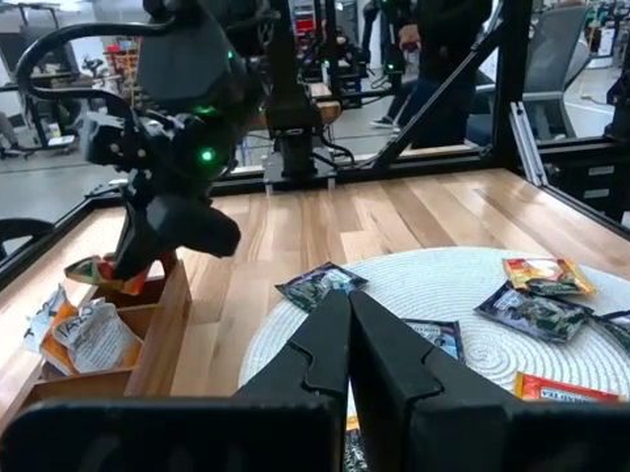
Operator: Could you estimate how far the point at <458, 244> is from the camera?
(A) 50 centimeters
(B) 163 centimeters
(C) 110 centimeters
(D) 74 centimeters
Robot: A
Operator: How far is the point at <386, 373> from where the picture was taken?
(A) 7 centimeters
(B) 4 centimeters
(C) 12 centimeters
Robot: A
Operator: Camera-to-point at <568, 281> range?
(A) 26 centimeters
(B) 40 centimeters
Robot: B
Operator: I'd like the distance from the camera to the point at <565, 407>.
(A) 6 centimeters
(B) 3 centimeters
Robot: B
